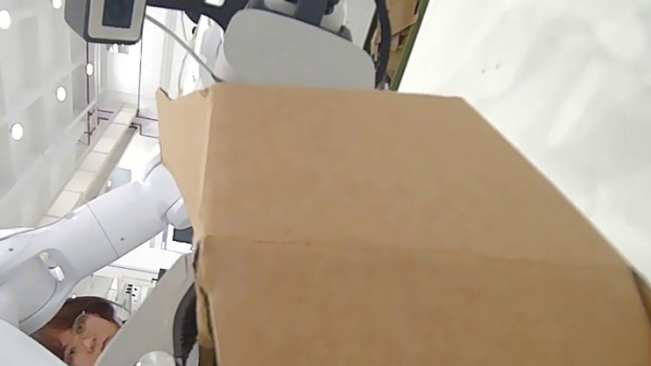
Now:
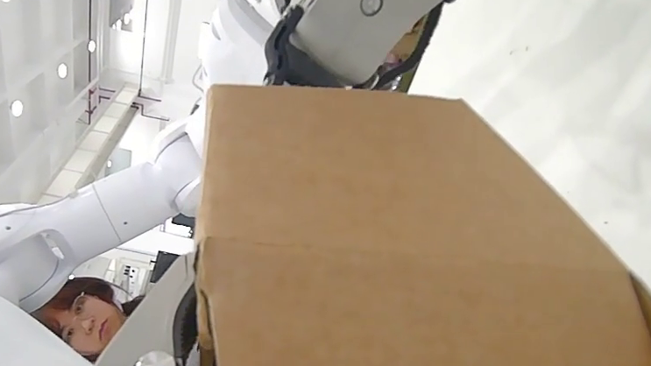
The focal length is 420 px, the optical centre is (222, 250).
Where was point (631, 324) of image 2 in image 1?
on the gripper
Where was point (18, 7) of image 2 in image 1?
[17, 33]
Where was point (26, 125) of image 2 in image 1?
[27, 148]
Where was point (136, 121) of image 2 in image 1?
[135, 140]
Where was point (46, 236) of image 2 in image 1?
[47, 257]
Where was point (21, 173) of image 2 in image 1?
[22, 195]
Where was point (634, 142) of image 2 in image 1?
[598, 154]
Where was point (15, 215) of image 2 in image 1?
[16, 238]
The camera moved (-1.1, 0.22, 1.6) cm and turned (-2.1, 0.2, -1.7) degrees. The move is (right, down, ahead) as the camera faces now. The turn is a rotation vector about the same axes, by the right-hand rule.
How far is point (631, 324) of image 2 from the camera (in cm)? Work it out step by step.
Match in image 1: it moves with the camera, so can't triangulate
Depth ≈ 6.5 cm
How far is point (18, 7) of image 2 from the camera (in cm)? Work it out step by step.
Match in image 1: (17, 33)
Lens distortion: too large to triangulate
Depth ≈ 514.9 cm
